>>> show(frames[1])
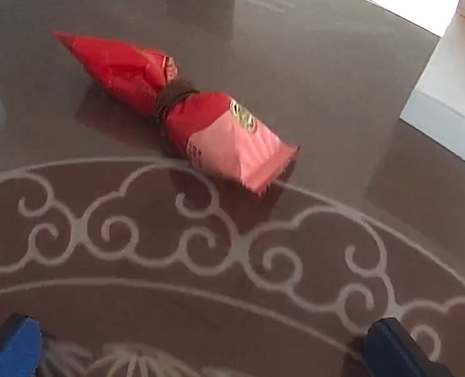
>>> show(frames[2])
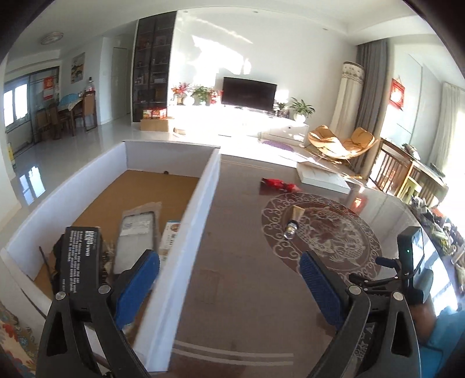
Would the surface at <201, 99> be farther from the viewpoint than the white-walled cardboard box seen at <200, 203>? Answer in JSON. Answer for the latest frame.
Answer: {"value": true}
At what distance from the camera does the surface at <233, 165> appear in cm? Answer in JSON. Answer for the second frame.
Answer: {"value_cm": 60.9}
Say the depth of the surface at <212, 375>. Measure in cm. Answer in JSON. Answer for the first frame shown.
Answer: {"value_cm": 10.4}
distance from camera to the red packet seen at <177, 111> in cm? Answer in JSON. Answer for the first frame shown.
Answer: {"value_cm": 13.9}
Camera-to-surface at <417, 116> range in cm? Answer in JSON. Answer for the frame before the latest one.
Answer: {"value_cm": 17.0}
